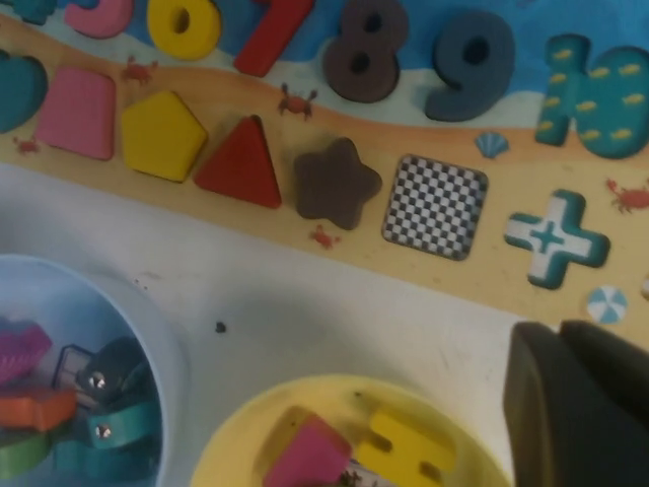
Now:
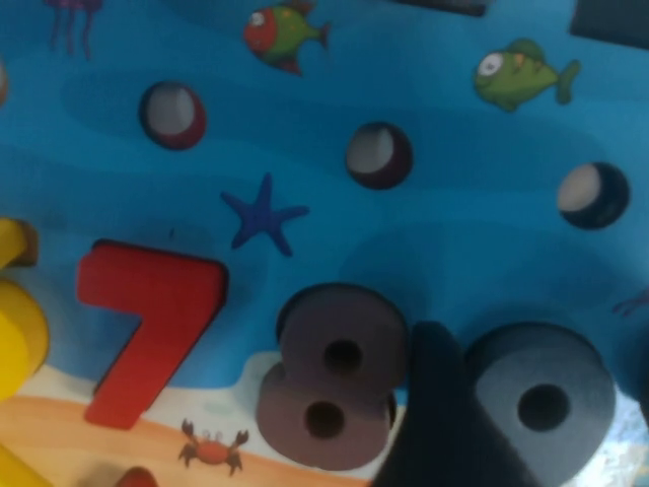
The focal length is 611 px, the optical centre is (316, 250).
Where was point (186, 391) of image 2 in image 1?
[287, 63]
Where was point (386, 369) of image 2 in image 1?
[394, 30]
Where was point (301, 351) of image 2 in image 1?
[350, 21]
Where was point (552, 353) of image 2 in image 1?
[482, 17]
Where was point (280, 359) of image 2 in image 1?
[339, 40]
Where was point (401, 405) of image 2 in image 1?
[401, 68]
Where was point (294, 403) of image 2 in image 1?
[344, 54]
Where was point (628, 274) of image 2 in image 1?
out of view
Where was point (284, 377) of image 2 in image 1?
[340, 40]
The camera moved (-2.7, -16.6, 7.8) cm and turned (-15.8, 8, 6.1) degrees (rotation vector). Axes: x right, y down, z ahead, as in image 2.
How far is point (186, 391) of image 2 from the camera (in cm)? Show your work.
Same point in image 1: (287, 63)
Lens distortion: small
Without the rotation = (287, 63) rotated by (15.8, -8, -6.1) degrees = (157, -140)
Disparity in y = -140 - 391 = -531 px
Pixels from centre = -140 - 250 = -390 px
Depth = (focal length * move down - pixels from centre * move ahead) / disparity = (611 * (-16.6) - (-390) * 7.8) / (-531) = (-10142.6 - (-3042)) / (-531) = -7100.6 / (-531) = 13.4 cm
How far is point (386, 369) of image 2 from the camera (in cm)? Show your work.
Same point in image 1: (394, 30)
Lens distortion: small
Without the rotation = (394, 30) rotated by (15.8, -8, -6.1) degrees = (276, -189)
Disparity in y = -189 - 369 = -558 px
Pixels from centre = -189 - 250 = -439 px
Depth = (focal length * move down - pixels from centre * move ahead) / disparity = (611 * (-16.6) - (-439) * 7.8) / (-558) = (-10142.6 - (-3424.2)) / (-558) = -6718.4 / (-558) = 12.0 cm
